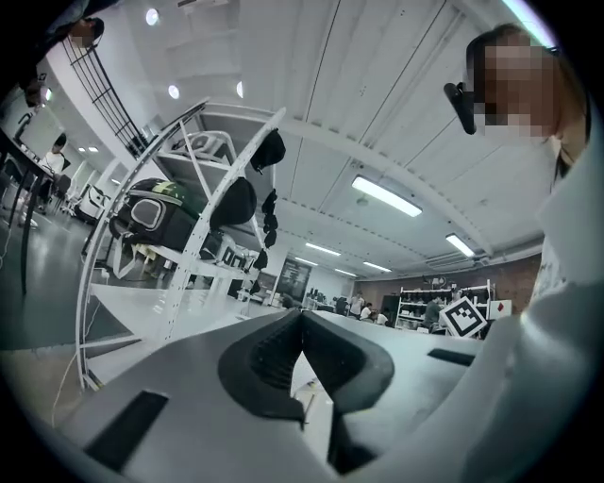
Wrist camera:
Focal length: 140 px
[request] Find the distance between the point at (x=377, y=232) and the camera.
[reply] 348.4 cm.
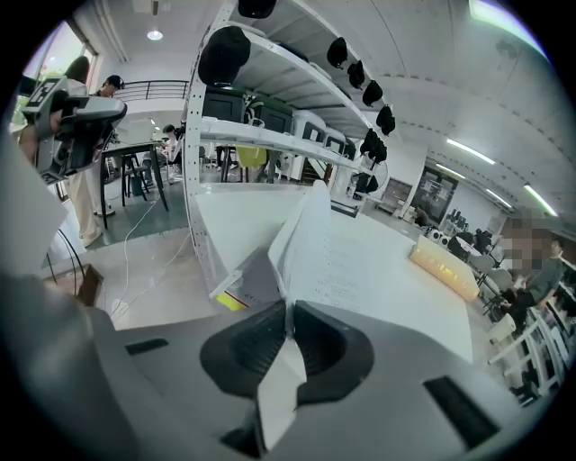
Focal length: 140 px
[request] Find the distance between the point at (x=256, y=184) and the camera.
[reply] 123.2 cm.
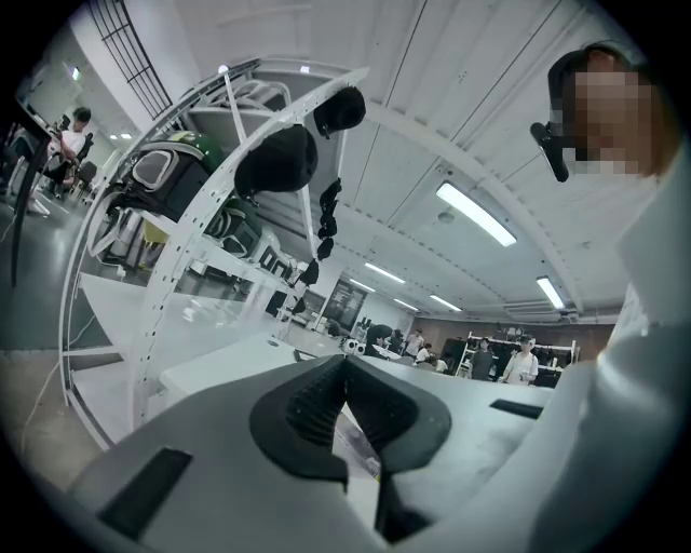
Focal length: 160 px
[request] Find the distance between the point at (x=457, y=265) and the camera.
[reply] 316.2 cm.
